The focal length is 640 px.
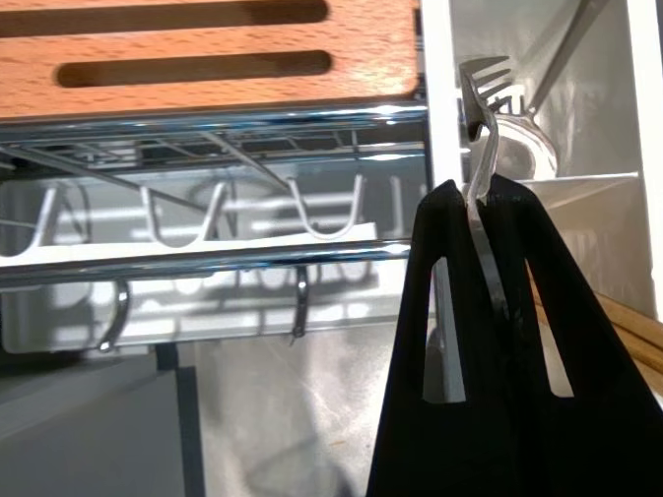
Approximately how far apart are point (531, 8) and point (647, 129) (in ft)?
0.188

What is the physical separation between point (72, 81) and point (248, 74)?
0.058 meters

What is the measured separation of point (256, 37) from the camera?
21.5 centimetres

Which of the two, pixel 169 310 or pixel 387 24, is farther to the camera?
pixel 169 310

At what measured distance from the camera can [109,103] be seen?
220mm

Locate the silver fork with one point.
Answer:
[487,118]

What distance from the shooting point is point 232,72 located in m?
0.216

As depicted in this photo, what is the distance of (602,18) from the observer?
0.647 ft

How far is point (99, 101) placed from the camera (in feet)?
0.723

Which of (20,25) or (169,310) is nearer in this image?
(20,25)

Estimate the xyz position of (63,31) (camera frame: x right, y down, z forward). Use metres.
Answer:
(-0.082, -0.069, 0.218)

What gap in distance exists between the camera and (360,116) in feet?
0.673

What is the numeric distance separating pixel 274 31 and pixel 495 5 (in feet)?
0.239

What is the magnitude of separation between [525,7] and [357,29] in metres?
0.057

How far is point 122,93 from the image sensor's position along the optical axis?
8.67 inches

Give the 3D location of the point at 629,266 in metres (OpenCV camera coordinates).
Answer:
(0.098, 0.006, 0.201)

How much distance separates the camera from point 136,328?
0.616 metres

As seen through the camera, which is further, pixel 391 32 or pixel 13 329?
pixel 13 329
